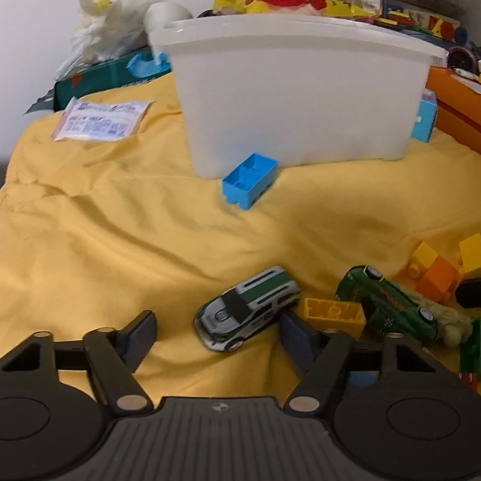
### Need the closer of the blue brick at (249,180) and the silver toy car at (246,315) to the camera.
silver toy car

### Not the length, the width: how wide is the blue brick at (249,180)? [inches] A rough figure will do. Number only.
1

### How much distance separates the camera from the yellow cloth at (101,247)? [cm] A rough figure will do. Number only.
20

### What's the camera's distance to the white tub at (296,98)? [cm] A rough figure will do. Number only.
20

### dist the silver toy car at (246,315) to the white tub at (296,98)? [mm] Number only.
173

